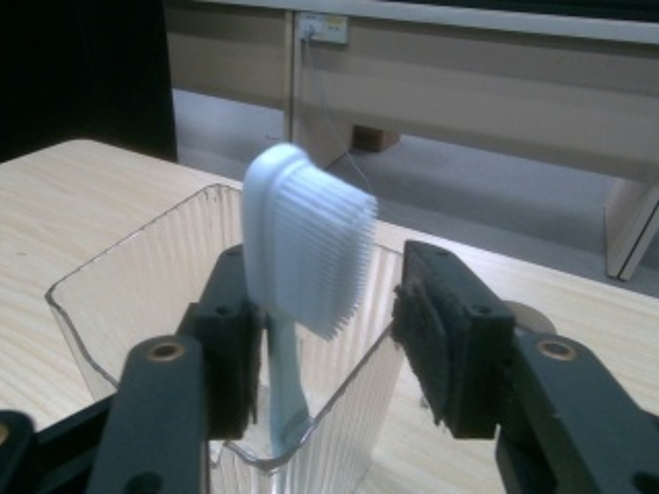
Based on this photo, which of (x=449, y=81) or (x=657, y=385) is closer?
(x=657, y=385)

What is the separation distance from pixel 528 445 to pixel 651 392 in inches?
10.50

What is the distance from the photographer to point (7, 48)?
0.95 metres

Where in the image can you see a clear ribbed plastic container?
(122, 299)

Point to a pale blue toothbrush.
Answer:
(303, 241)

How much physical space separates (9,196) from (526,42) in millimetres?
1223

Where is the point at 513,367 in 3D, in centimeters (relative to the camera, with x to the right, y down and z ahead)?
(2.9, 1.9, 7.4)

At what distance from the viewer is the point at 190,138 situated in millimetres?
2100

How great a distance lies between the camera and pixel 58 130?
1.12m

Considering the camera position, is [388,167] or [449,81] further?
[388,167]

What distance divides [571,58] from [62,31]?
1.27 m

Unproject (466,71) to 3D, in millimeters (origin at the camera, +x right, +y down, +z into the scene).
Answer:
(379, -492, 1281)

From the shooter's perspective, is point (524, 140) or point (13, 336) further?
point (524, 140)

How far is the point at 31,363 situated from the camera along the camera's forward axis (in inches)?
9.89

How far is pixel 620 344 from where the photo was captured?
1.008ft

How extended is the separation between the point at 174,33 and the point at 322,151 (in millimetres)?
702

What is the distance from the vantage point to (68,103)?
112.9 cm

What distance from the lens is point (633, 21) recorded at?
109.7 centimetres

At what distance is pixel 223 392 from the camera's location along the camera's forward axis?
0.251ft
